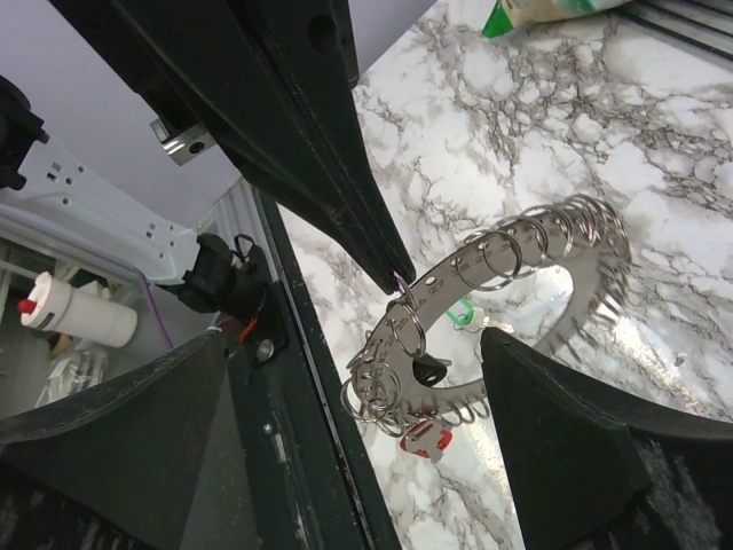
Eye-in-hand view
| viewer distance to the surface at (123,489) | 0.086 meters |
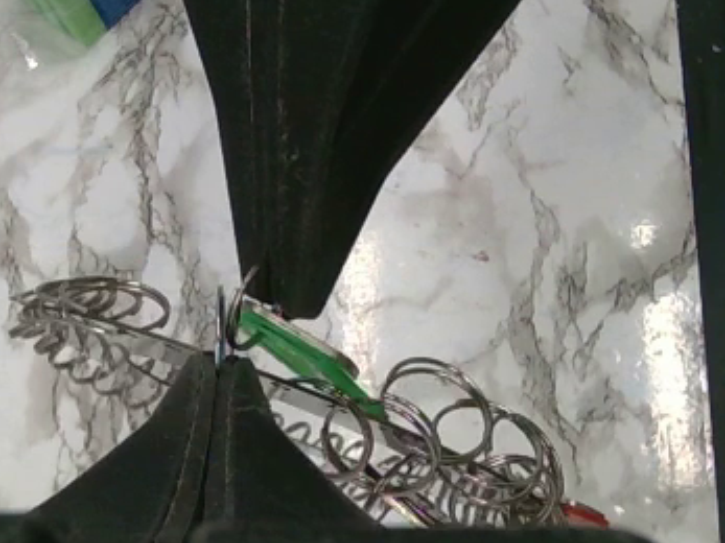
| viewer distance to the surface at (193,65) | 0.532 meters |
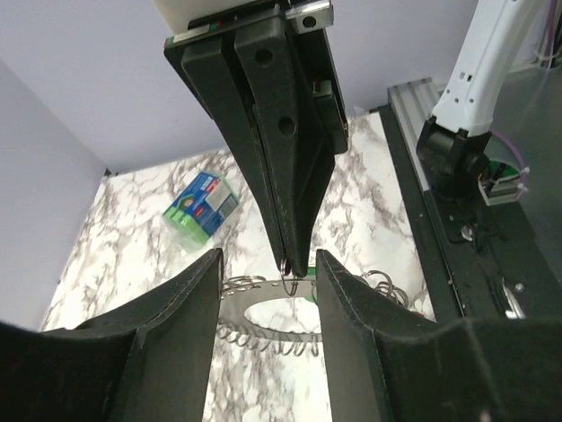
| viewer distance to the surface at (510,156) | 0.585 meters |
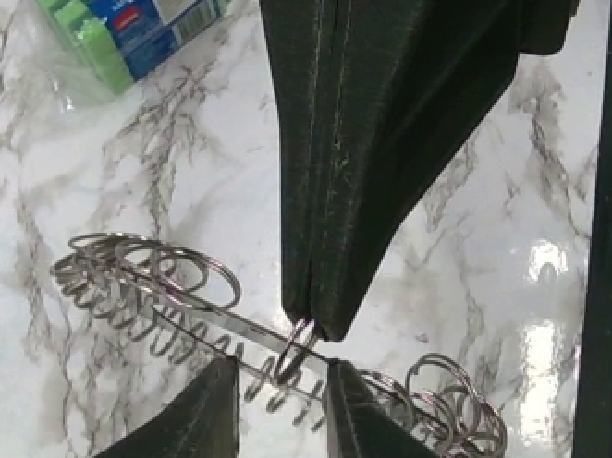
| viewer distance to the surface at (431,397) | 0.480 meters |
